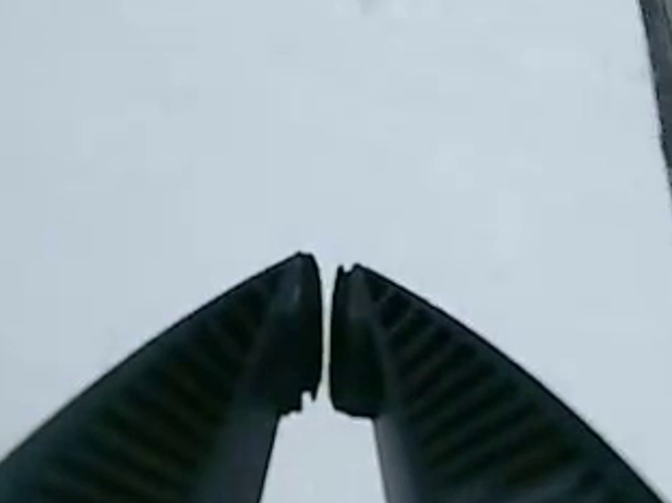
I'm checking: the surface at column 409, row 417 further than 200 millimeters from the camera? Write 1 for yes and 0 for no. 0
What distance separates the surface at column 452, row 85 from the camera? 377 millimeters
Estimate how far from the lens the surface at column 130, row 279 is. 323 millimeters
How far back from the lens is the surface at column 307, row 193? 350 millimeters
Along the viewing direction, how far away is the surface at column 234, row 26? 343 millimeters
